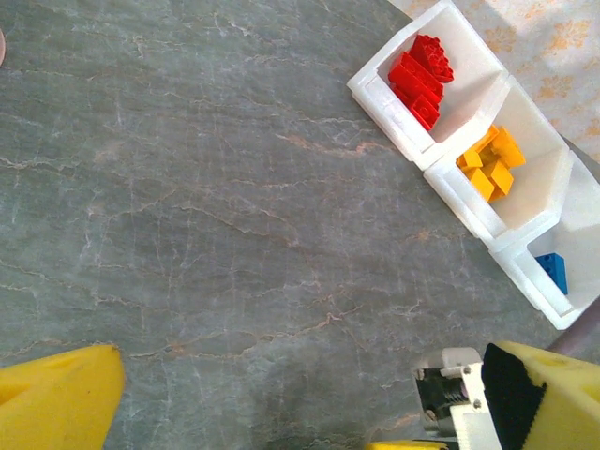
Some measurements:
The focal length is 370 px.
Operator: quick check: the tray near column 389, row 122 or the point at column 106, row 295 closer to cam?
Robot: The point at column 106, row 295.
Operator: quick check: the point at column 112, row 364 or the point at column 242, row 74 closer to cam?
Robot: The point at column 112, row 364.
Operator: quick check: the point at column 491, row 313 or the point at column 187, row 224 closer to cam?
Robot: The point at column 187, row 224.
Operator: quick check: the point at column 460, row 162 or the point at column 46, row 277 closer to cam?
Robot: The point at column 46, row 277.
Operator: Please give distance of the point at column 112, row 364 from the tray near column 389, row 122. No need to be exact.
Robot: Around 35 centimeters.
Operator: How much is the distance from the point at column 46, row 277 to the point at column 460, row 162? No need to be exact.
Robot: Around 41 centimeters.
